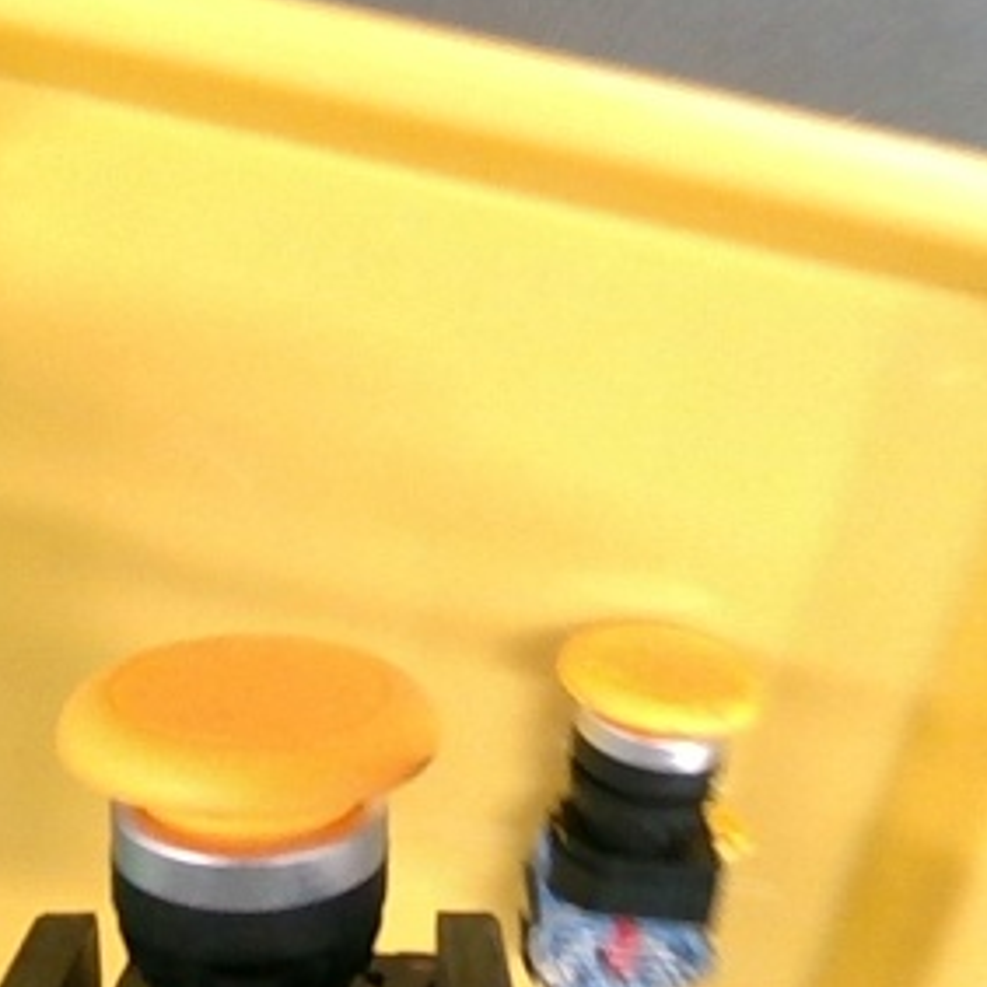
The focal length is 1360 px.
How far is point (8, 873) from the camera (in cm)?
30.7
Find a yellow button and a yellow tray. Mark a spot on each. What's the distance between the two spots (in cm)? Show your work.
Yellow button: at (250, 743), depth ≈ 12.8 cm
Yellow tray: at (162, 306), depth ≈ 26.7 cm
Offset in the image plane ≈ 6.9 cm
Depth offset = 26.7 − 12.8 = 13.9 cm
Total distance = √(offset in the image plane² + depth offset²) = √(6.9² + 13.9²) = 15.5 cm
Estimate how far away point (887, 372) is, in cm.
26.2
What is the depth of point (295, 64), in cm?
23.0
